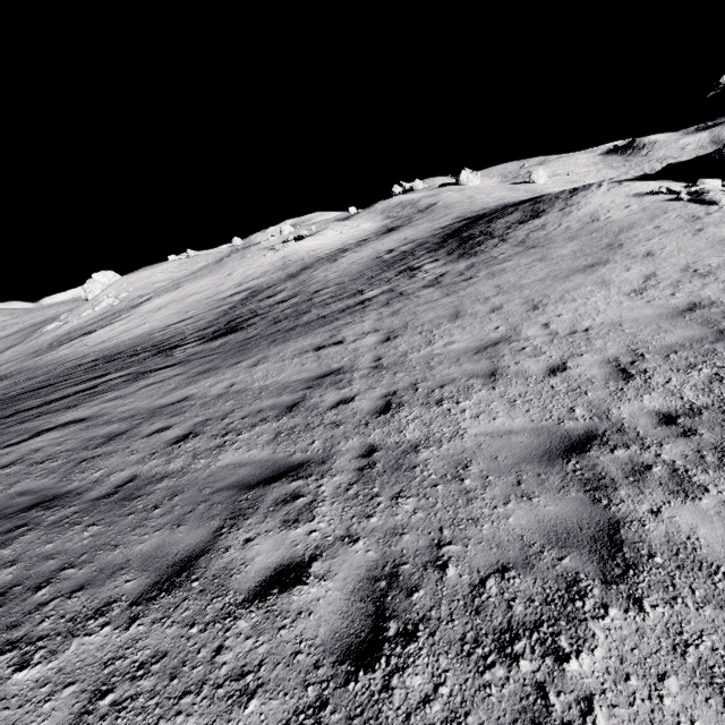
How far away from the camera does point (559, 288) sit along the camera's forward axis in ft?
35.1

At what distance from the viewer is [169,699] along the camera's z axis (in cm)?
256

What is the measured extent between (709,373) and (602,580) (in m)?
4.79

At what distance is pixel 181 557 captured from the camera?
3.87 metres

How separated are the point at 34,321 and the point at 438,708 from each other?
9098cm

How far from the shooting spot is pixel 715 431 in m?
4.54

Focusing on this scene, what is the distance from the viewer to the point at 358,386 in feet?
26.1

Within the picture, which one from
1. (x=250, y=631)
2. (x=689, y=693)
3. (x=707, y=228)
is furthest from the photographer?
(x=707, y=228)

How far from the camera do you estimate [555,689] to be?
2.27 meters

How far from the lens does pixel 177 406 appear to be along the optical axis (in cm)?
935

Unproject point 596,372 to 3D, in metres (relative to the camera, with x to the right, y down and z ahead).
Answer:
(4.14, 0.17, 6.42)

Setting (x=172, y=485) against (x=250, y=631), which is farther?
(x=172, y=485)

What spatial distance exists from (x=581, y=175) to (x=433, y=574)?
8219cm

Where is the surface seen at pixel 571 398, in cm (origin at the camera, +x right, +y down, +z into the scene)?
(337, 58, 585)

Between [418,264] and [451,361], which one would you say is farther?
[418,264]

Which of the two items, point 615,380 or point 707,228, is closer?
point 615,380

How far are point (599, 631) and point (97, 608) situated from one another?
13.9 ft

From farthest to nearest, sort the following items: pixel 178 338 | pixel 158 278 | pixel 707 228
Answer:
pixel 158 278
pixel 178 338
pixel 707 228

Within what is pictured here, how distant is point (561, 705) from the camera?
2191 millimetres

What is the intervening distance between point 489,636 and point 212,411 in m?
7.26

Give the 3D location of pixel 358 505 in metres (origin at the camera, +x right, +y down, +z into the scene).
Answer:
(-0.05, 1.71, 4.32)

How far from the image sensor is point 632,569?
296 cm

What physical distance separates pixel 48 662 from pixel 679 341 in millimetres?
9737
